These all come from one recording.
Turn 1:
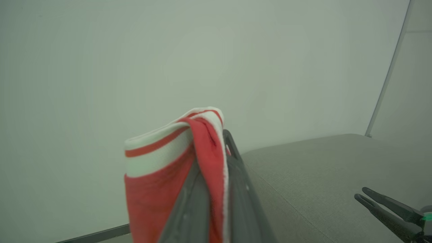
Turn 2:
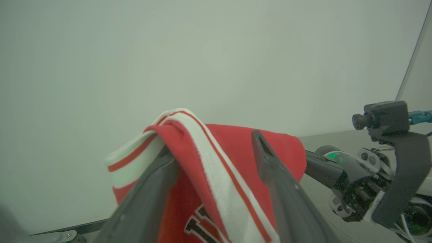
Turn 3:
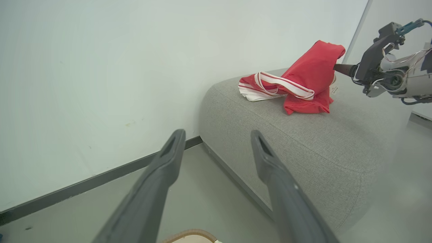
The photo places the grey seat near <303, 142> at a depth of 0.38 meters.
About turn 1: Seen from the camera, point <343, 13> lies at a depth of 0.74 meters.
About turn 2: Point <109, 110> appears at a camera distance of 0.50 meters.
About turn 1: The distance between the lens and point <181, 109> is 0.60 meters.
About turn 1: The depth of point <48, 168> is 0.47 meters.
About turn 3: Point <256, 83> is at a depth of 0.45 meters.
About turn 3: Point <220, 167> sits 0.68 meters from the camera.
